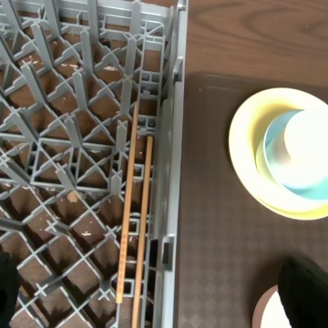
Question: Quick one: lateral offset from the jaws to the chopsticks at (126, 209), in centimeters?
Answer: From here, 2.4 cm left.

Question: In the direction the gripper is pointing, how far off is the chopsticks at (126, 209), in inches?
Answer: 8.4 in.

